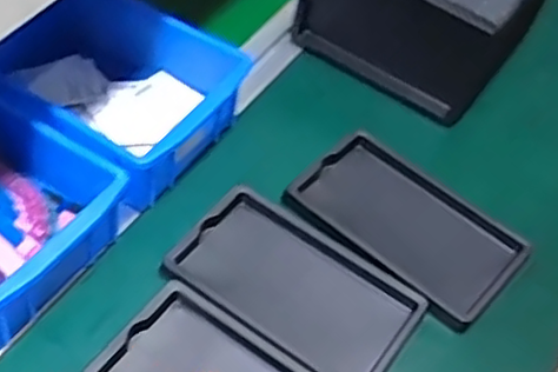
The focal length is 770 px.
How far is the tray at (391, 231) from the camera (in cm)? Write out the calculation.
Edge pixels: (321, 159), (498, 293)
Physical size ≈ 16.4 cm
Apparent size = √((498 - 321)² + (293 - 159)²) = 222 px
Depth = focal length × physical size / apparent size = 770 × 16.4 / 222 = 56.9 cm
